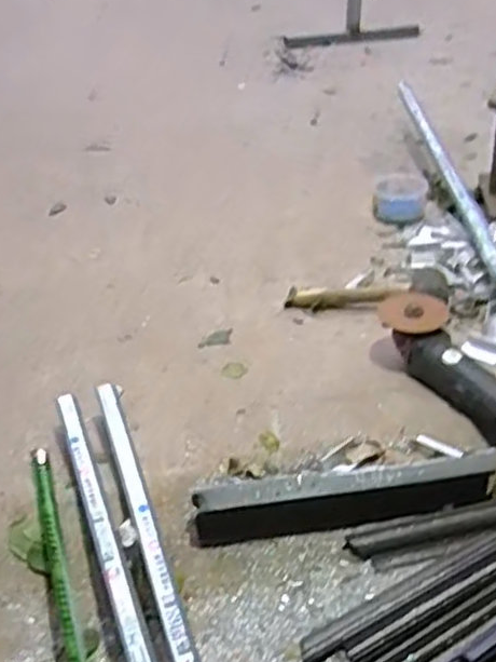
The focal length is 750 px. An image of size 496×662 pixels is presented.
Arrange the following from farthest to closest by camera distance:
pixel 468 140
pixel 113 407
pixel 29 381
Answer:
1. pixel 468 140
2. pixel 29 381
3. pixel 113 407

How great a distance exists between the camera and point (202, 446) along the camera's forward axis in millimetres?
1014

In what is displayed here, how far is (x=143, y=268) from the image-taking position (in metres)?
1.497

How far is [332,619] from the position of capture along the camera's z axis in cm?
84.2

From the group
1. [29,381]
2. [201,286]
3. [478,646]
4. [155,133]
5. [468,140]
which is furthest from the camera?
[155,133]

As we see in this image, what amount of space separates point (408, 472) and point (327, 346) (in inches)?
13.62

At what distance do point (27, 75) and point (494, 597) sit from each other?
238.0 cm

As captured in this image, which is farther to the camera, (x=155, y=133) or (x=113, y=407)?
(x=155, y=133)

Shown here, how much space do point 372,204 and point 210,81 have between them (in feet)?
3.755

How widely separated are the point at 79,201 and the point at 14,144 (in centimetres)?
43.2

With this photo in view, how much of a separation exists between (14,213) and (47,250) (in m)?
0.214

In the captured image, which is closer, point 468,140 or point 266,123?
point 468,140

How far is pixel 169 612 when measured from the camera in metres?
0.784

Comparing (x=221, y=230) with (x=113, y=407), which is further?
(x=221, y=230)

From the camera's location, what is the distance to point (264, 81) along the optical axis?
254.1 centimetres

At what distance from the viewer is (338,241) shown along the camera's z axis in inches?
60.32

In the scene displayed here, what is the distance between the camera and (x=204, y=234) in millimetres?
1602

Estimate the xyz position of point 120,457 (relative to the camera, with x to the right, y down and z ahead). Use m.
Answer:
(-0.165, 0.164, 0.970)

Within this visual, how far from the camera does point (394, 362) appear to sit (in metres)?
1.155

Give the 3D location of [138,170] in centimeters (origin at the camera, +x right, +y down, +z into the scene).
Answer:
(-27.5, -40.4, 194.9)

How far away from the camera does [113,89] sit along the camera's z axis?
255.4 centimetres

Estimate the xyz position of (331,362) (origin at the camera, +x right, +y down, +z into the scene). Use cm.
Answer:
(13.1, 4.9, 116.1)

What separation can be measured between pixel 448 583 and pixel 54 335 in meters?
0.770
